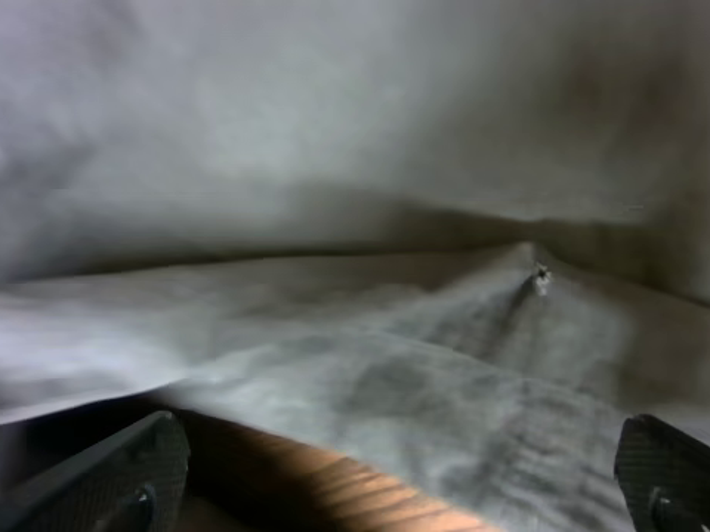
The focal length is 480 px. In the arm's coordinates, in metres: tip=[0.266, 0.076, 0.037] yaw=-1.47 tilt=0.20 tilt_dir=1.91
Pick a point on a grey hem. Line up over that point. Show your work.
Grey hem: at (420, 371)
Spot straight below the gripper: (432, 317)
Gap right in the picture ~ -0.003 m
Gap up in the picture ~ -0.021 m
Picture right, in the arm's axes = (cos(yaw), sin(yaw)) = (cos(-1.47), sin(-1.47)) = (0.101, -0.995)
Picture up, in the arm's axes = (-sin(yaw), cos(yaw)) = (0.995, 0.101)
Move = gap right * picture right + gap up * picture up = -0.003 * (0.101, -0.995) + (-0.021) * (0.995, 0.101) = (-0.021, 0.001) m
Target = tip + move = (0.266, 0.076) + (-0.021, 0.001) = (0.245, 0.077) m
Length of the move = sqrt((-0.021)**2 + 0.001**2) = 0.021 m
Lined up before moving (within 0.02 m)? 0.021 >= 0.02, so no
